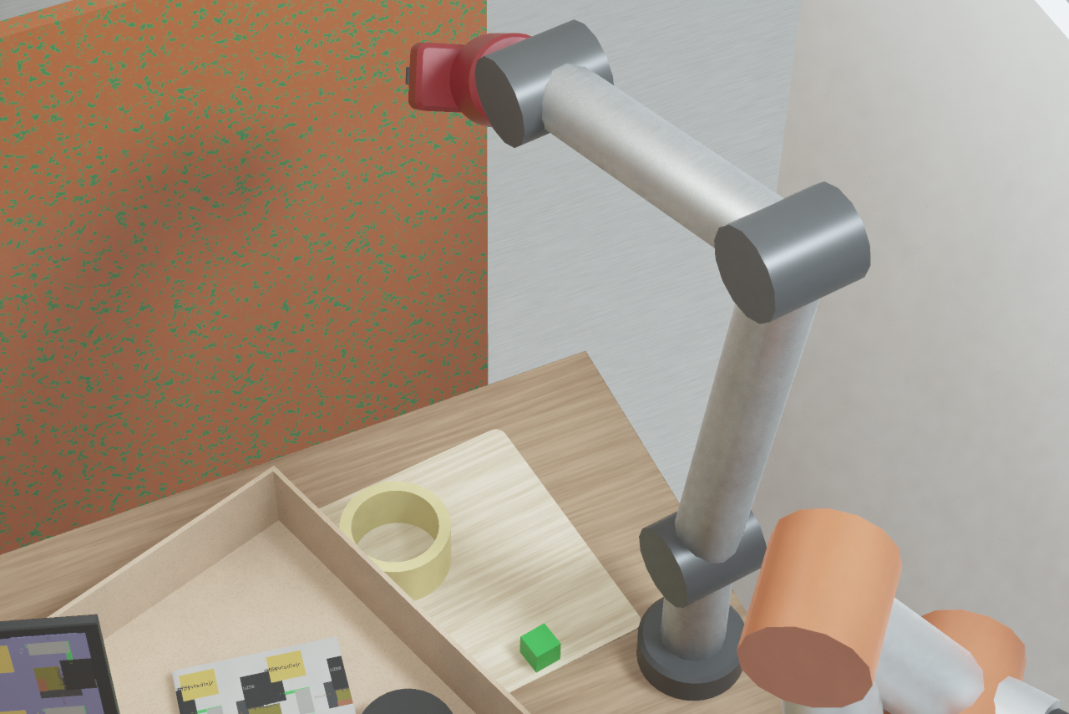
In the actual world, the cube seen at [540, 647] is how far from point [97, 405]? Reply in plain English.
About 0.62 m, straight-line.
In the actual world, point [847, 398] is how far from point [265, 547]? Reply in plain English.
About 0.56 m, straight-line.
In the actual world, point [408, 577] is how far from point [590, 440]? Reply in plain English.
About 0.24 m, straight-line.
In the actual world, point [917, 483] is how far from point [896, 396]? Reply in plain English.
About 0.08 m, straight-line.
Farther one, point [97, 405] or the cube seen at [540, 647]? Reply in plain English.
point [97, 405]
From the camera, how far is point [896, 396]? Reply in plain English.
Somewhere near 2.15 m.
point [590, 440] further than 1.1 m from cam
(yes/no)
yes
How far from the camera would you say point [265, 547] is? Reply in plain English.
2.13 m.
